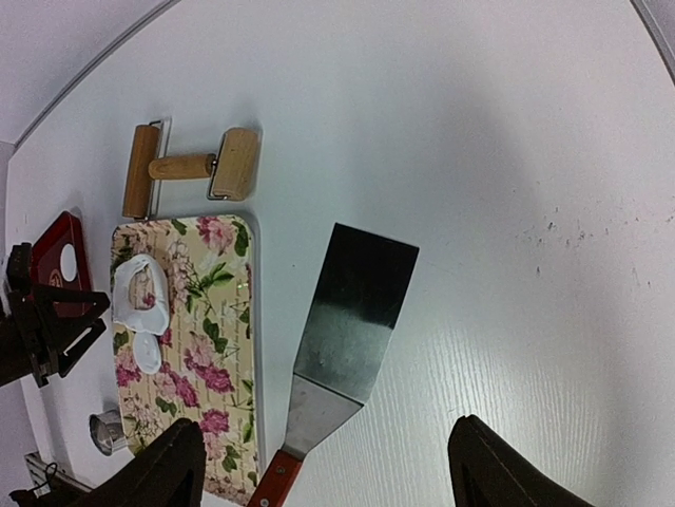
A straight line from the surface at [324, 305] to the surface at [634, 382] would be 26 centimeters long.
The nearer to the camera, of the surface at [354, 87] and the surface at [634, 382], is the surface at [634, 382].
The surface at [324, 305] has a depth from the camera of 29 centimeters.
Seen from the camera, the surface at [451, 318] lies at a depth of 25 centimeters.
The surface at [353, 249] and the surface at [333, 439] sit about 16 centimeters from each other.
